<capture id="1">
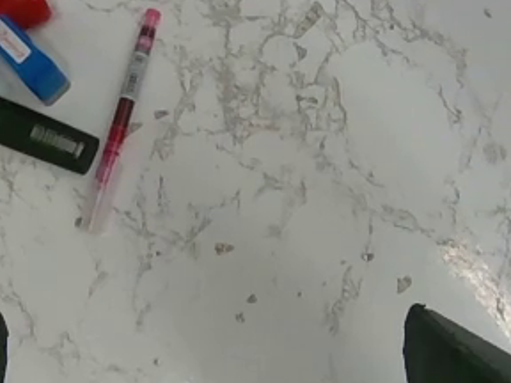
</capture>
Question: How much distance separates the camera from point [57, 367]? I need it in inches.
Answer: 15.4in

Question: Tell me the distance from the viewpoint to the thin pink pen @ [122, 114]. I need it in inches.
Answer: 16.3in

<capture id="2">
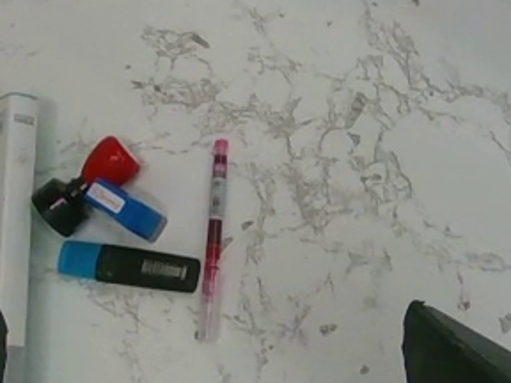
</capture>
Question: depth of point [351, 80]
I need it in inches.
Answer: 19.1in

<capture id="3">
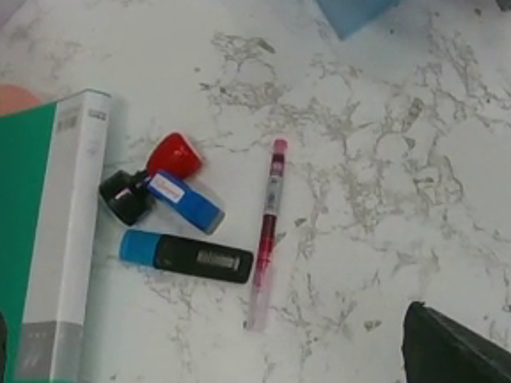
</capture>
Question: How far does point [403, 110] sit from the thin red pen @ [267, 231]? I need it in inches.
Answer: 5.0in

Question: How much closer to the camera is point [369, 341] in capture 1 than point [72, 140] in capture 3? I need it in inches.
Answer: 6.0in

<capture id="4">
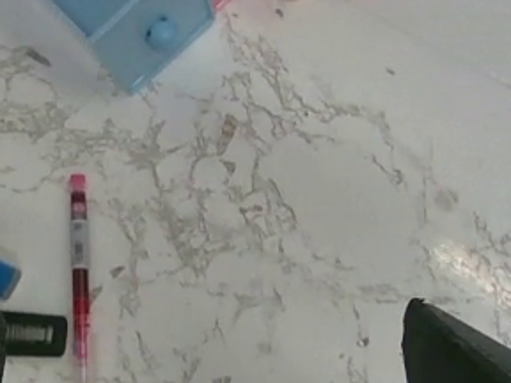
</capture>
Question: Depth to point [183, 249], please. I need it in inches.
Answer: 16.2in

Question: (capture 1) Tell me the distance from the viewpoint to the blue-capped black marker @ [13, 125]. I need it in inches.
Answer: 16.0in

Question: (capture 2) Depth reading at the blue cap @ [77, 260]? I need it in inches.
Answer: 19.2in

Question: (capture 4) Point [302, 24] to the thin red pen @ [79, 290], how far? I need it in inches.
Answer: 8.4in

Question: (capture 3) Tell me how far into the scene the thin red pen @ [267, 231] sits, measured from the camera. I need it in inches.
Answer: 19.4in

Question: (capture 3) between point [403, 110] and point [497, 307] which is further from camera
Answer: Point [403, 110]

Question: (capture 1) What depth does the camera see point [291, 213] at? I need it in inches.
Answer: 16.1in

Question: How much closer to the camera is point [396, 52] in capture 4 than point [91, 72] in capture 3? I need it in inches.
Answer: 7.6in

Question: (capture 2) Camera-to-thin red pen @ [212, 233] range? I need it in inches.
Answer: 18.6in

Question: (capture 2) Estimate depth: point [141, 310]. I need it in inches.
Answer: 18.8in

